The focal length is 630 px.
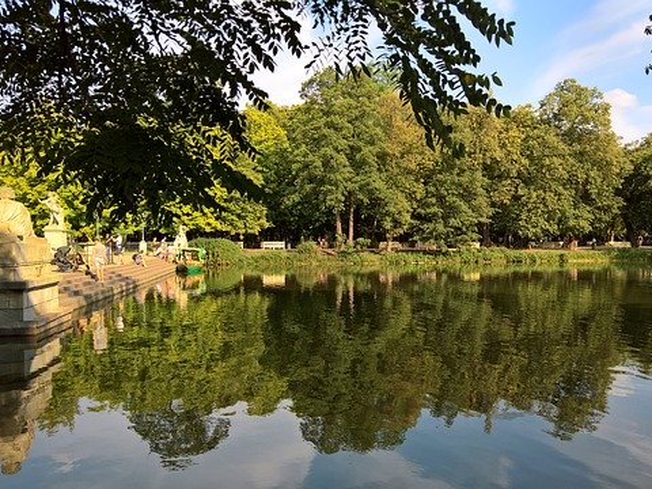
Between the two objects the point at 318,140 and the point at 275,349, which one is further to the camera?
the point at 318,140

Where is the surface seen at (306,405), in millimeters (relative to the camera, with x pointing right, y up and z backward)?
(-268, -2226, -8789)

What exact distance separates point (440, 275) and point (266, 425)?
2857 centimetres

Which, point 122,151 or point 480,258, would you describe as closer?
point 122,151

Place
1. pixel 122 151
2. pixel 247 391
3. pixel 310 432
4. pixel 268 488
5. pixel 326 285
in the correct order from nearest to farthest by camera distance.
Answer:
pixel 122 151 → pixel 268 488 → pixel 310 432 → pixel 247 391 → pixel 326 285

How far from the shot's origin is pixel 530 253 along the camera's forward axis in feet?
160

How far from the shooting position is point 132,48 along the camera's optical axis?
13.2 feet

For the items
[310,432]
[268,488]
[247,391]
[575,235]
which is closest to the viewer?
[268,488]

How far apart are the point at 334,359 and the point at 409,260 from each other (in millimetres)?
33299

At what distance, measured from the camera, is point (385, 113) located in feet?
157

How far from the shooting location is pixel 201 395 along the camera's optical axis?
9.25m

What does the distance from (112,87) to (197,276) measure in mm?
31545

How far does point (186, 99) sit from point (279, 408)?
18.6ft

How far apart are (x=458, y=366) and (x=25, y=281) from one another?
28.3 feet

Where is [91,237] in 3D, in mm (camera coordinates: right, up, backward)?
(-15254, 486, -42498)

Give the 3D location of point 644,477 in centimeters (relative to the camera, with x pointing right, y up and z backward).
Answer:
(321, -235, -619)

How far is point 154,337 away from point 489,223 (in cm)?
4179

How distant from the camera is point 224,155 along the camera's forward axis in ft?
14.6

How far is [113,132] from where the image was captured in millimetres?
3585

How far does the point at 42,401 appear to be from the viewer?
29.1 ft

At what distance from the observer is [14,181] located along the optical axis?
43.7 m

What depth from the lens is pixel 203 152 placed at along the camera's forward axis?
4.16m

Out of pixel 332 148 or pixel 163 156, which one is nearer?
pixel 163 156
